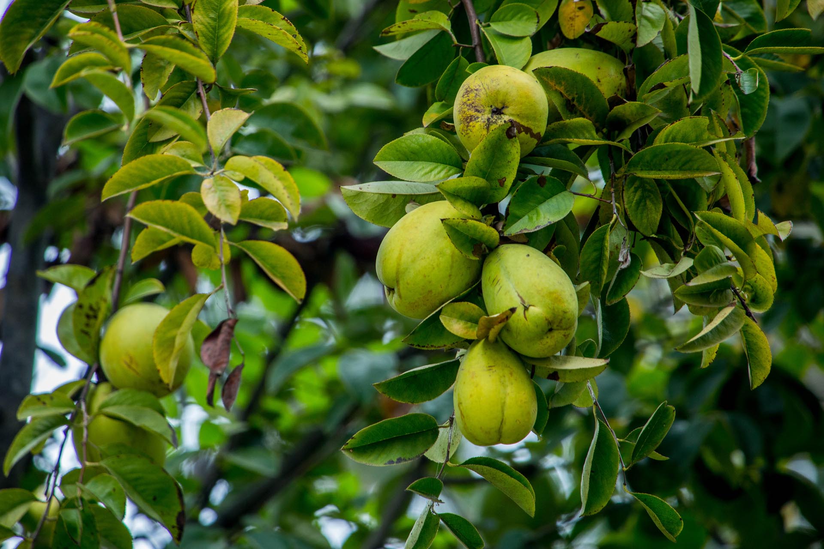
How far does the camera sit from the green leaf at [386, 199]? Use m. about 0.780 meters
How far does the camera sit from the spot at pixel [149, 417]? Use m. about 0.933 meters
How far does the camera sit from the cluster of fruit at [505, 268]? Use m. about 0.694 meters
